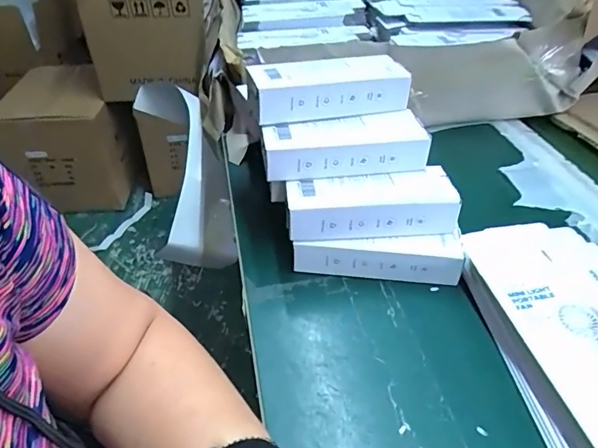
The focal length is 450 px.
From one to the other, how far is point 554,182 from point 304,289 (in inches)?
14.49

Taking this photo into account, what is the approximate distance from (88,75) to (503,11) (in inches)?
56.03

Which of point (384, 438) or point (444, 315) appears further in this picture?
point (444, 315)

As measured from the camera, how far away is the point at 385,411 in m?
0.35

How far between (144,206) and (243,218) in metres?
1.39

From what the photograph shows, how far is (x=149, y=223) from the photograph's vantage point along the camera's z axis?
69.53 inches

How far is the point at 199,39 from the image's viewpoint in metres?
1.40

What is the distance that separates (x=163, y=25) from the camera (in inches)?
54.68

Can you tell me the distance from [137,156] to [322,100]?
143.6cm

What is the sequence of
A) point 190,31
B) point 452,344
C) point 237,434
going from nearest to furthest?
point 237,434 → point 452,344 → point 190,31

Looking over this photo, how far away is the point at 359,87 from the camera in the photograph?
465mm

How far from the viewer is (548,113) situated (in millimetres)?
707

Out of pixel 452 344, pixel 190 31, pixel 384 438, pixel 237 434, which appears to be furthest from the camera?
pixel 190 31

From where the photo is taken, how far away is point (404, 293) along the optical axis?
0.45m

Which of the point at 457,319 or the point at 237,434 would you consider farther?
the point at 457,319

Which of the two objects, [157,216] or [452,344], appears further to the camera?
[157,216]

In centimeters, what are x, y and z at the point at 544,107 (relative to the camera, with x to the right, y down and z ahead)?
(36.6, -17.5, 69.6)

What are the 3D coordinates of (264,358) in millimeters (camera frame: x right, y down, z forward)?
(-30, 115, 388)

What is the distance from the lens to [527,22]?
783 millimetres

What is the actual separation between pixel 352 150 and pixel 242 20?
598 millimetres

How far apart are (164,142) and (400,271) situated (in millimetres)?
1404

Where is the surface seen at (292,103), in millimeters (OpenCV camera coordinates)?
(-7, -120, 451)

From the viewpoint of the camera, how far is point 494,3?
85.4 cm
